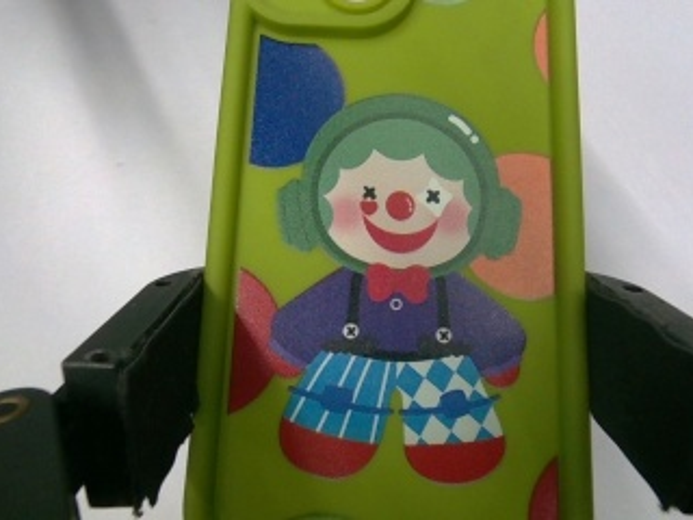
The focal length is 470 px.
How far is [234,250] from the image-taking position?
3.25 inches

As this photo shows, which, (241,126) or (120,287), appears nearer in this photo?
(241,126)

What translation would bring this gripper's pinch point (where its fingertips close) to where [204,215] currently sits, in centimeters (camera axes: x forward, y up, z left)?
(7.4, 2.4, 6.4)

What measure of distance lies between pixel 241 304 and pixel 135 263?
0.118 meters

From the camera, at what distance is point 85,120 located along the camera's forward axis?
0.656 feet

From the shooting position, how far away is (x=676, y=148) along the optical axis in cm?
19.4

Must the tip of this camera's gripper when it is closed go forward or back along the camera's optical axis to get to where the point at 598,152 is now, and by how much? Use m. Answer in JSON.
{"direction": "forward", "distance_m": 0.081}

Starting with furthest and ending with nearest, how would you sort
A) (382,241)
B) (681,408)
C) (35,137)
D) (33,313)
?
(35,137) > (33,313) > (382,241) > (681,408)

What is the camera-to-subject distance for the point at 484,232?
0.083 metres

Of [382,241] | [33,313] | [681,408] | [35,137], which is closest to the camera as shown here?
[681,408]

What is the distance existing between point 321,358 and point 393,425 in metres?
0.016

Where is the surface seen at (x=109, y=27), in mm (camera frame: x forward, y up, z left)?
(215, 107, 109)

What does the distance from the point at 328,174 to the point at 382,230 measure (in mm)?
14

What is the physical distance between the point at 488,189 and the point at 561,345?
0.029m

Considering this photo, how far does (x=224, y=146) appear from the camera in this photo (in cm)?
8.5

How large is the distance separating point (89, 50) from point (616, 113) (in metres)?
0.233

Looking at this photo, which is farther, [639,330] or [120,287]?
[120,287]

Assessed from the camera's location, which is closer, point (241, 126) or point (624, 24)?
point (241, 126)

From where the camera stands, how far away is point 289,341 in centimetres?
8.0

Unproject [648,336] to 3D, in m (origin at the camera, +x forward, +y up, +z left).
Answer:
(0.068, -0.011, -0.043)

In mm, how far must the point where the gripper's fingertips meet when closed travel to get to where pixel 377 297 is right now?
32

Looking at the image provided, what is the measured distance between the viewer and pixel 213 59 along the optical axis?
20.9 cm

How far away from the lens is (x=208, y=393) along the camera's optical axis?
0.255ft

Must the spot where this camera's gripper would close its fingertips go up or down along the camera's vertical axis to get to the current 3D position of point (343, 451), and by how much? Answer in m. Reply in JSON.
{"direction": "down", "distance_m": 0.025}

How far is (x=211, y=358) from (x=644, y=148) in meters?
0.196

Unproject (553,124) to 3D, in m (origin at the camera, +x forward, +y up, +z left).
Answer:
(0.086, 0.025, -0.038)

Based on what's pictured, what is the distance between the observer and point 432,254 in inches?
3.23
